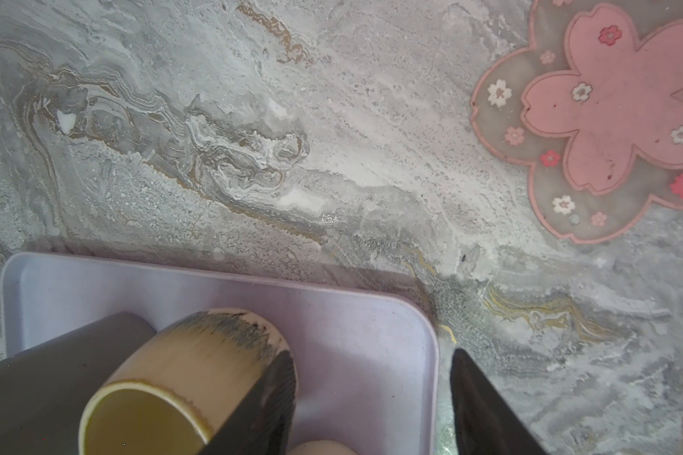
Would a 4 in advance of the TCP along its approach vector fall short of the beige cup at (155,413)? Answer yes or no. No.
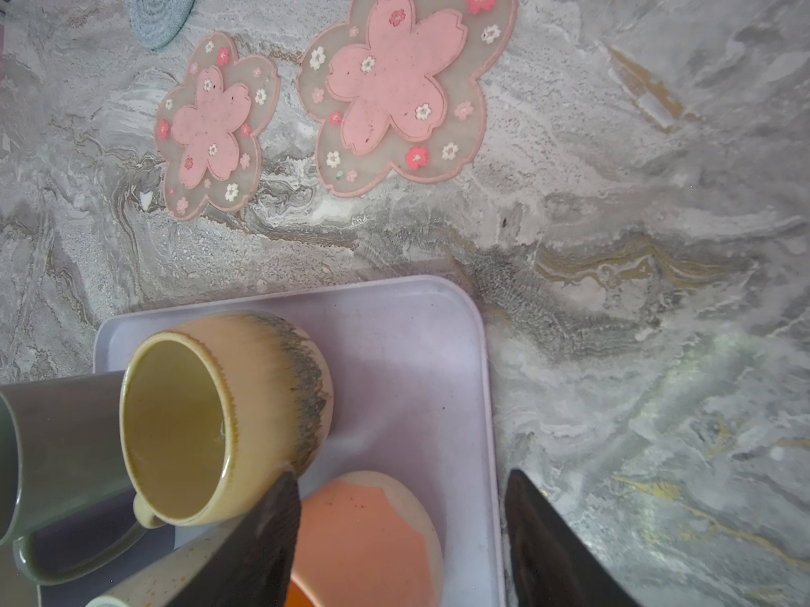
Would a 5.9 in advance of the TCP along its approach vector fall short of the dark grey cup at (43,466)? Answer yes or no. No.
